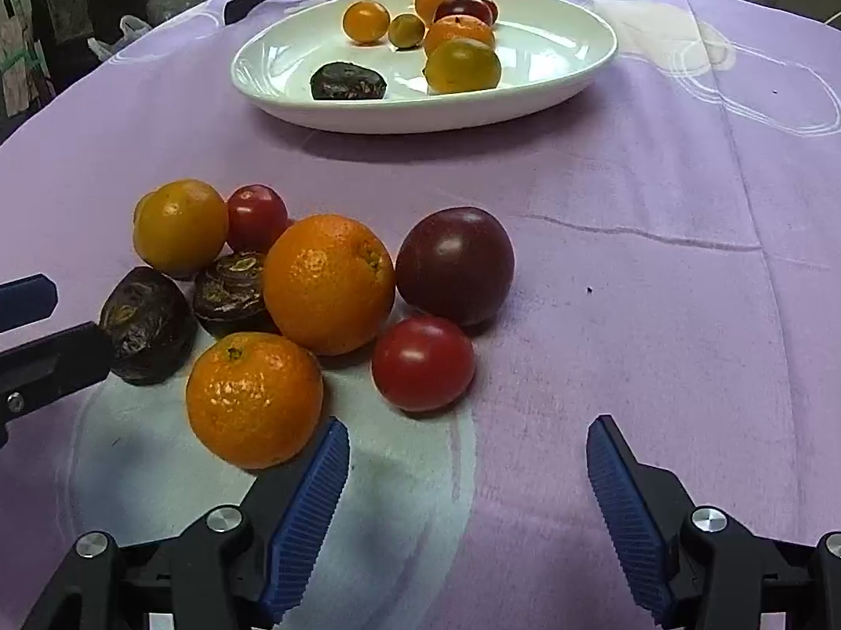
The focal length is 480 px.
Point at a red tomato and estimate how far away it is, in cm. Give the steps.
Pixel: (425, 357)
Opposite edges: (372, 363), (474, 363)
Size in the image = 474 - 372 = 102 px
Real size ≈ 3.0 cm
Distance = focal length * real size / size in the image = 480 * 3.0 / 102 = 14.1 cm
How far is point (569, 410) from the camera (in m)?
0.148
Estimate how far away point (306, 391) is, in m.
0.129
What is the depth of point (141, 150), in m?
0.263
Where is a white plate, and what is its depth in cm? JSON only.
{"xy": [551, 46], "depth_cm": 31.4}
